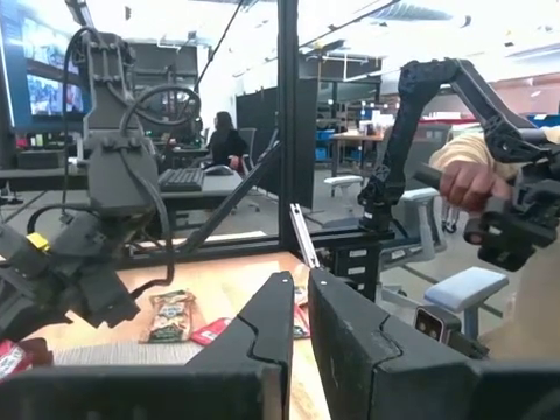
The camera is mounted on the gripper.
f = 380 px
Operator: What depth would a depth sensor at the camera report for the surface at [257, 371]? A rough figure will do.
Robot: 3 centimeters
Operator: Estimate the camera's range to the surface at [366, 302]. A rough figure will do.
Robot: 8 centimeters
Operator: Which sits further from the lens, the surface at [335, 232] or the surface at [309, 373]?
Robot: the surface at [335, 232]
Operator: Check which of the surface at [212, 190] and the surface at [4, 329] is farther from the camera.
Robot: the surface at [212, 190]
